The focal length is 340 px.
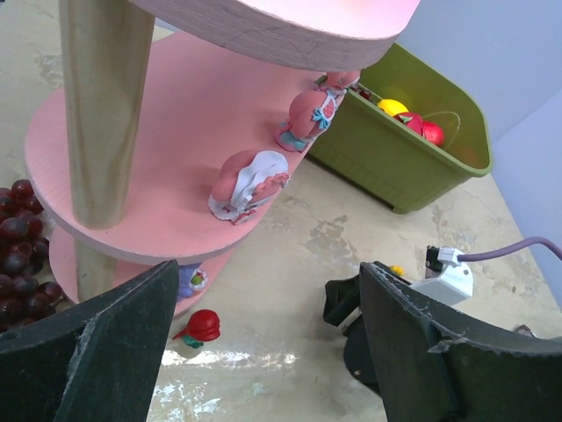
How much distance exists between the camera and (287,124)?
320mm

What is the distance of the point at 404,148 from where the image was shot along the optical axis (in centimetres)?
53.0

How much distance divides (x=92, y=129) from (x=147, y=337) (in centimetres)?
9.0

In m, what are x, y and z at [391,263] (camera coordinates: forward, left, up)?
(0.585, -0.179, -0.085)

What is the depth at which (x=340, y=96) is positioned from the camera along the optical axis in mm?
400

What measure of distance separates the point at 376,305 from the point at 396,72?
70.1 cm

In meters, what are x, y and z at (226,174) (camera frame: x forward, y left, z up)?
(0.215, 0.037, 0.025)

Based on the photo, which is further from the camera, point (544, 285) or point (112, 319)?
point (544, 285)

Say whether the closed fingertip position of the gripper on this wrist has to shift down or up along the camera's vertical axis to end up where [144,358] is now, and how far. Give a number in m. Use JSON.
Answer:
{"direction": "down", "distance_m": 0.022}

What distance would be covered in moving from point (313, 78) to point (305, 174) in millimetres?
217

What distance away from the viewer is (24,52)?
19.17 inches

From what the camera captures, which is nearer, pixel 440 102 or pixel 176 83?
pixel 176 83

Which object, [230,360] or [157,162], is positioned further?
[230,360]

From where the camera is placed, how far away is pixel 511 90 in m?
0.86

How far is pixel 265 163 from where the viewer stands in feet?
0.71

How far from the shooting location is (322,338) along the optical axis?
1.491 feet

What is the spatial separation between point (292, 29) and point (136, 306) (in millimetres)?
97

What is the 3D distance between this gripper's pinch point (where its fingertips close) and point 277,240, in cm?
35.9

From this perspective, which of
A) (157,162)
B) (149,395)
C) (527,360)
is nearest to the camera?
(527,360)

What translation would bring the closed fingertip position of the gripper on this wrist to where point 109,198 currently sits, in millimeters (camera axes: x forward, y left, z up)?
(38, 89, 33)

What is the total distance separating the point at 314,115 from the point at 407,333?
0.725ft

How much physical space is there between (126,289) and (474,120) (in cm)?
74.0

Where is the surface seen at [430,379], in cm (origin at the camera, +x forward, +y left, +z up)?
(7.9, -3.4, -3.8)

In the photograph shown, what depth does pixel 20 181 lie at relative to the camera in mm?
356

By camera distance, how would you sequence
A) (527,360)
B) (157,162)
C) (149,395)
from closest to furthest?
(527,360) → (149,395) → (157,162)

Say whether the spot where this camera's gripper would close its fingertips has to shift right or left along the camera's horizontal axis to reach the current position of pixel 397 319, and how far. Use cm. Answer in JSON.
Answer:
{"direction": "right", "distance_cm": 4.1}

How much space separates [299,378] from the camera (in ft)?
1.35
